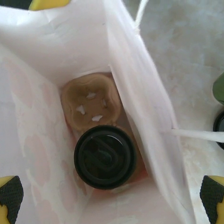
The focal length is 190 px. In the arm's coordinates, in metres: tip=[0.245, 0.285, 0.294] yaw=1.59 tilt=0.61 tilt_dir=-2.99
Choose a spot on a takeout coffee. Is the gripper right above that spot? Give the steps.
Takeout coffee: pixel (105, 156)
Where the gripper would land: (121, 159)
Gap right in the image ≈ -0.023 m
Gap up in the image ≈ 0.003 m
Image right, in the arm's axes = (cos(yaw), sin(yaw)) = (cos(1.59), sin(1.59)) = (-0.019, 1.000)
Image up, in the arm's axes = (-sin(yaw), cos(yaw)) = (-1.000, -0.019)
Move = gap right · image right + gap up · image up = -0.023 · (-0.019, 1.000) + 0.003 · (-1.000, -0.019) = (-0.003, -0.023) m
New position = tip + move = (0.245, 0.285) + (-0.003, -0.023) = (0.242, 0.262) m
Length of the move = √((-0.003)² + (-0.023)²) = 0.023 m
Lined up (within 0.02 m)? 0.023 ≥ 0.02, so no
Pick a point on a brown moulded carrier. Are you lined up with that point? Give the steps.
Brown moulded carrier: pixel (89, 103)
Where the gripper would land: (121, 159)
Gap right in the image ≈ -0.063 m
Gap up in the image ≈ 0.098 m
Image right, in the arm's axes = (cos(yaw), sin(yaw)) = (cos(1.59), sin(1.59)) = (-0.019, 1.000)
Image up, in the arm's axes = (-sin(yaw), cos(yaw)) = (-1.000, -0.019)
Move = gap right · image right + gap up · image up = -0.063 · (-0.019, 1.000) + 0.098 · (-1.000, -0.019) = (-0.097, -0.065) m
New position = tip + move = (0.245, 0.285) + (-0.097, -0.065) = (0.148, 0.220) m
Length of the move = √((-0.097)² + (-0.065)²) = 0.117 m
Lined up (within 0.02 m)? 0.117 ≥ 0.02, so no
